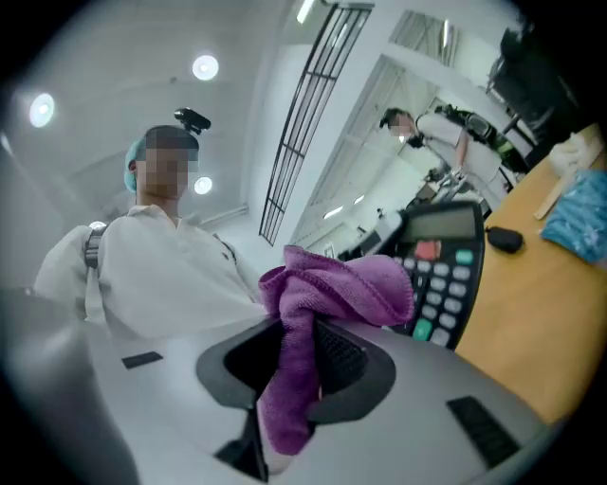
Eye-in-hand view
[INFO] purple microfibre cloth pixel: (322, 285)
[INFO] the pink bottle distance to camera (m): not visible
